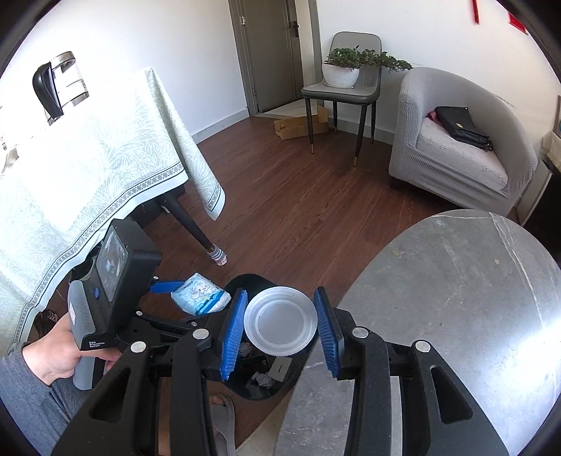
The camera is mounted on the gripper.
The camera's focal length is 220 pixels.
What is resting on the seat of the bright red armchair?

The armchair is grey; a dark item rests on it.

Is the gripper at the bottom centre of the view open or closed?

Partly open, with a round white object between its fingers.

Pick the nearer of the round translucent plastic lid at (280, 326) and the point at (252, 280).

The round translucent plastic lid.

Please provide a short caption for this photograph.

A wrist-camera view of a room with a dark wooden floor, two tables and a potted plant on a chair.

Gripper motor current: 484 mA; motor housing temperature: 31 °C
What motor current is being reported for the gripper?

The reported gripper motor current is 484 mA.

